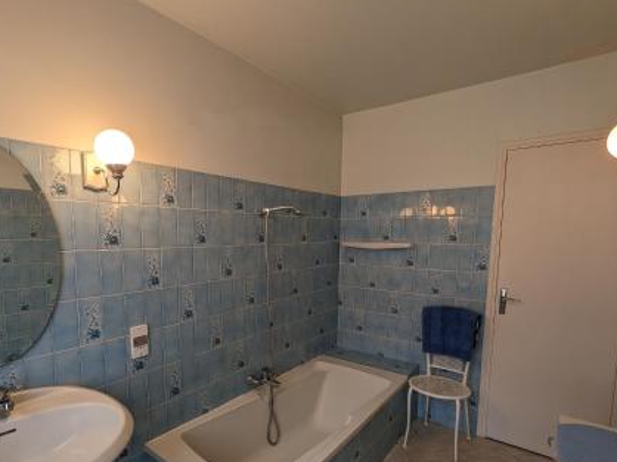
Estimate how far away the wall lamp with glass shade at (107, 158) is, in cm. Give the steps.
Opposite edges: (111, 128), (111, 196)
Real span ≈ 27.8 cm
Span in the image = 196 - 128 = 68 px
Focal length ≈ 350 px
Distance = focal length · real span / span in the image = 350 · 27.8 / 68 = 143.1 cm
